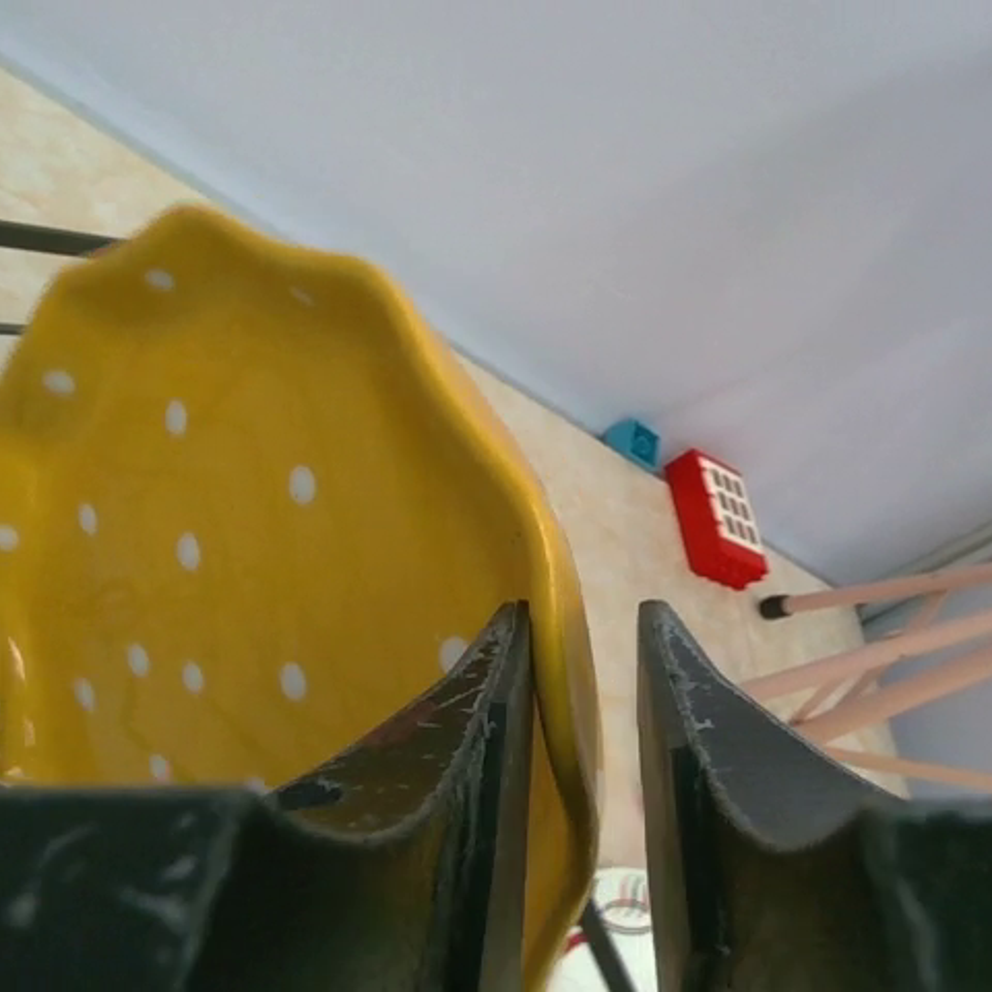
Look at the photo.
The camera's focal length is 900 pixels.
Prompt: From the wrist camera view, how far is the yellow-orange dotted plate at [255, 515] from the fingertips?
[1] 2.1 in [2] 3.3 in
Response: 2

